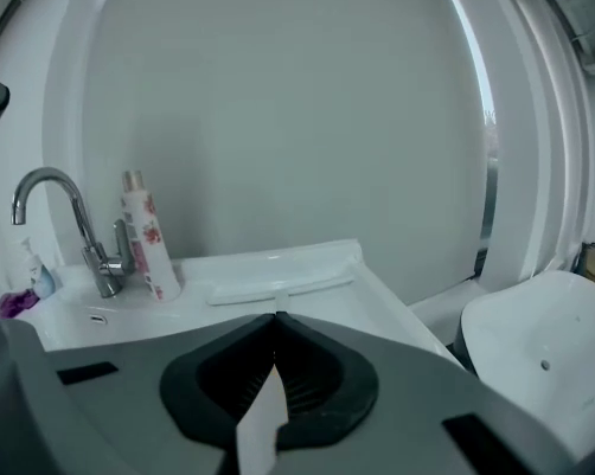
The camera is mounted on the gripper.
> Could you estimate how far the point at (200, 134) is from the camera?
approx. 355 millimeters
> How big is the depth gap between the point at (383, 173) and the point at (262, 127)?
approx. 75 millimeters
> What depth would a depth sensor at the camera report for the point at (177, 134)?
approx. 341 millimeters
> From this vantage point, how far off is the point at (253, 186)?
approx. 410 millimeters
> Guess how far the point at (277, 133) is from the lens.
approx. 385 millimeters
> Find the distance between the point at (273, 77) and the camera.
approx. 338 millimeters
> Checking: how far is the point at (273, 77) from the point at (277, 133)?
approx. 147 millimeters
